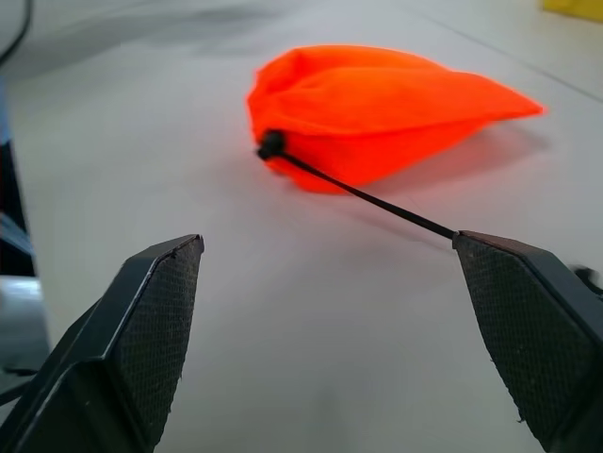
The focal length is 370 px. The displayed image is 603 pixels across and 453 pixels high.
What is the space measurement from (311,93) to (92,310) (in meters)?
0.193

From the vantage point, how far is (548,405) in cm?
6.4

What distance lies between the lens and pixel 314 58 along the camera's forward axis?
0.264 meters

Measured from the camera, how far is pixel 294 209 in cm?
21.2

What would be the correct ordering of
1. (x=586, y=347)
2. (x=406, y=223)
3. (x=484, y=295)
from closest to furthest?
(x=586, y=347), (x=484, y=295), (x=406, y=223)

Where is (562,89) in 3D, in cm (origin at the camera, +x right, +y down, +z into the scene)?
(20.7, -10.8, 29.0)

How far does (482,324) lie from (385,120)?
0.151 meters

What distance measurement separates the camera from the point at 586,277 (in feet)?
0.545

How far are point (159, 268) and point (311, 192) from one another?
0.157 meters

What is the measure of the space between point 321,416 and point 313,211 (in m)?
0.120

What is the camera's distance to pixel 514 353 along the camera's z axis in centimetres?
7.3

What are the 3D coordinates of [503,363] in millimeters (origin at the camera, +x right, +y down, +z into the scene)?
(43, 29, 77)

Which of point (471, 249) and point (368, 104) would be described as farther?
point (368, 104)

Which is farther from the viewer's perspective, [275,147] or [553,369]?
[275,147]

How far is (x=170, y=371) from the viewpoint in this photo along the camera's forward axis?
0.244 feet

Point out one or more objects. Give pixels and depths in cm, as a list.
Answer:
- pouch (377, 105): 21.9 cm

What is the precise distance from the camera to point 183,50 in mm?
358

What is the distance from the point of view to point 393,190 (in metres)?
0.216
